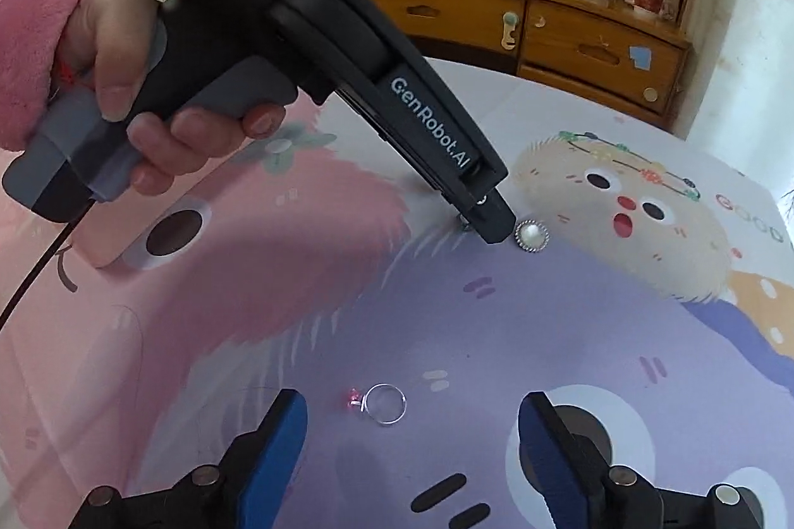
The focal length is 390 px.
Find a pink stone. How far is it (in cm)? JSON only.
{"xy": [378, 403], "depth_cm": 15.1}
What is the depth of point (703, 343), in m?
0.17
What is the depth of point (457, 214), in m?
0.22
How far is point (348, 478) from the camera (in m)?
0.13
